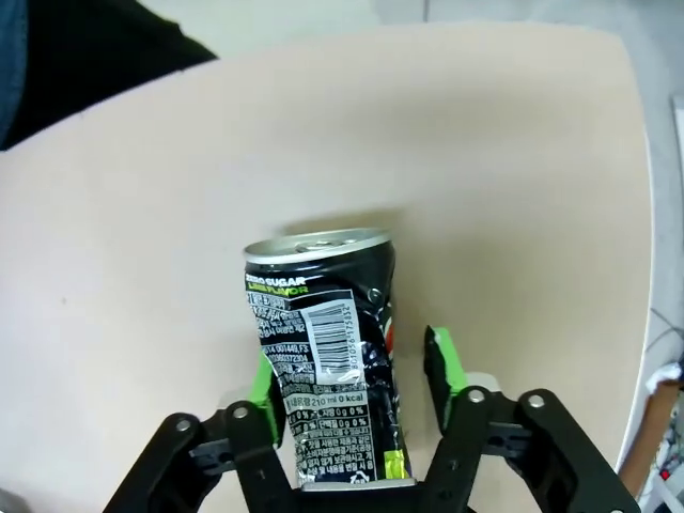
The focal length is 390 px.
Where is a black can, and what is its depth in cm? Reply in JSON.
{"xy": [319, 288], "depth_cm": 11.5}
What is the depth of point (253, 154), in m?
0.15
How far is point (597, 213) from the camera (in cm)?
14.2
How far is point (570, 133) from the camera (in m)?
0.14
